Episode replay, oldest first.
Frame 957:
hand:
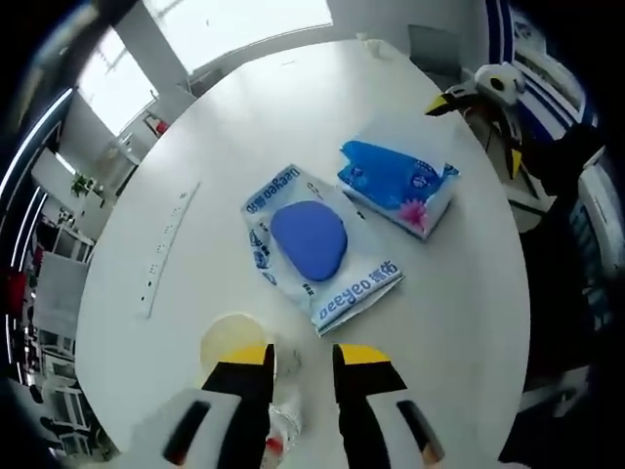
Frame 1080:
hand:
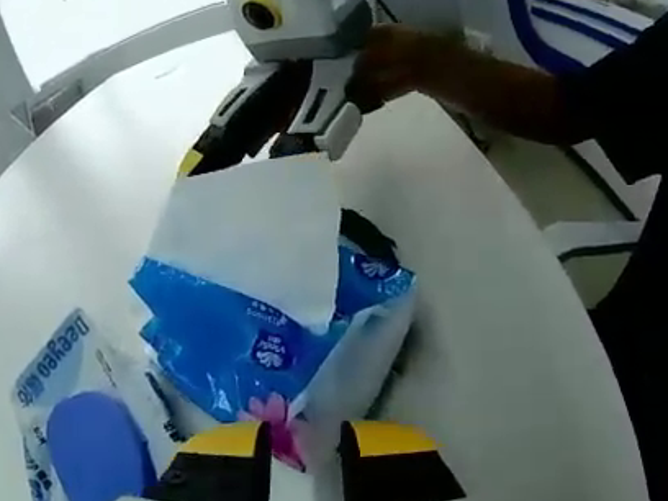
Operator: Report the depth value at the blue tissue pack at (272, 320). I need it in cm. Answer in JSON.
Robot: {"estimate_cm": 12.0}
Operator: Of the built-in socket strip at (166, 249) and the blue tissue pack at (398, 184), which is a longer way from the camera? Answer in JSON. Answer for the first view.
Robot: {"estimate": "built-in socket strip"}
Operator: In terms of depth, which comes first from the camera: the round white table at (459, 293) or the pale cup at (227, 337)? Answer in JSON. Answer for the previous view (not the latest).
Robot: {"estimate": "pale cup"}
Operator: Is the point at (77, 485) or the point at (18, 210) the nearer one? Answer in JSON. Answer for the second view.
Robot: {"estimate": "point at (77, 485)"}
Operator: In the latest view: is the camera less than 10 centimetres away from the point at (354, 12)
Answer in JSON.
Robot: {"estimate": false}
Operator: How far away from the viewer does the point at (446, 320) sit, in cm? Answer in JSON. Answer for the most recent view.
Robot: {"estimate_cm": 18.9}
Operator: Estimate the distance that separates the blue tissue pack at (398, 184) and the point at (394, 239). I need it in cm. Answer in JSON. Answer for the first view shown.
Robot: {"estimate_cm": 6.5}
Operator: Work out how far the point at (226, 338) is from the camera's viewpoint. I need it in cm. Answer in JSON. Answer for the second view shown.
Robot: {"estimate_cm": 13.5}
